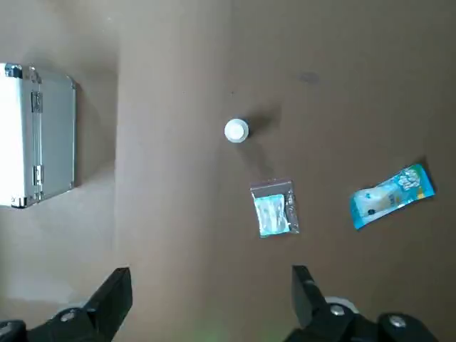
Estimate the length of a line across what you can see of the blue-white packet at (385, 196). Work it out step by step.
Real span ≈ 16.4 cm
Edges: (351, 212), (427, 178)
Apparent span = √((427 - 351)² + (212 - 178)²) = 83 px
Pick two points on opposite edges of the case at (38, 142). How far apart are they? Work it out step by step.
Real span ≈ 24.5 cm
Edges: (38, 68), (38, 201)
Apparent span = 201 - 68 = 133 px
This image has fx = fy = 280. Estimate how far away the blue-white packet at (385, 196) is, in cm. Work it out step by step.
Distance from the camera = focal length × real span / apparent span = 280 × 16.4 / 83 = 55.3 cm
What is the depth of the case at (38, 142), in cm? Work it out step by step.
Distance from the camera = focal length × real span / apparent span = 280 × 24.5 / 133 = 51.6 cm
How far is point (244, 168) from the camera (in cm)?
60.2
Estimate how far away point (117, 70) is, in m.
0.58
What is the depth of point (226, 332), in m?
0.68
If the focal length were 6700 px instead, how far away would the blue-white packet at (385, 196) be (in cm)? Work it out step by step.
Distance from the camera = focal length × real span / apparent span = 6700 × 16.4 / 83 = 1323.9 cm
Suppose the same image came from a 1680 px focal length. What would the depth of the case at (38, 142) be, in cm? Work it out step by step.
Distance from the camera = focal length × real span / apparent span = 1680 × 24.5 / 133 = 309.5 cm
